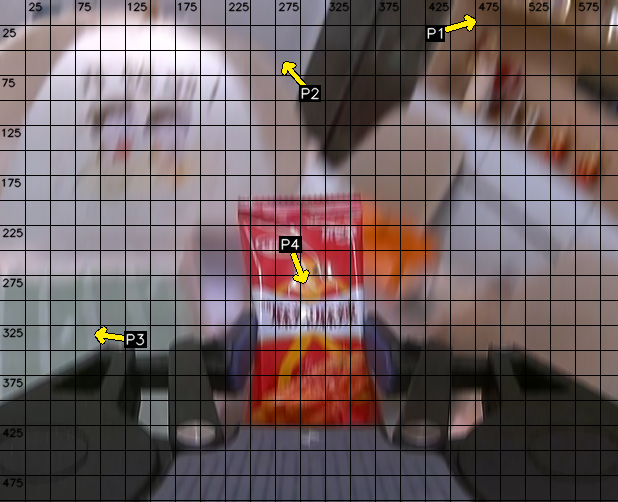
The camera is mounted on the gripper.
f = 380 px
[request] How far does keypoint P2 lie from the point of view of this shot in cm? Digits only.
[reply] 199.7
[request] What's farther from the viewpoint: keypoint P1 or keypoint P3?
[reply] keypoint P1
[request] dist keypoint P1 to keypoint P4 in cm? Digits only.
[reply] 159.6
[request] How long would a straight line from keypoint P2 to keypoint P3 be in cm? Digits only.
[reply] 203.4
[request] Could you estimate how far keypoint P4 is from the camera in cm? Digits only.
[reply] 15.5
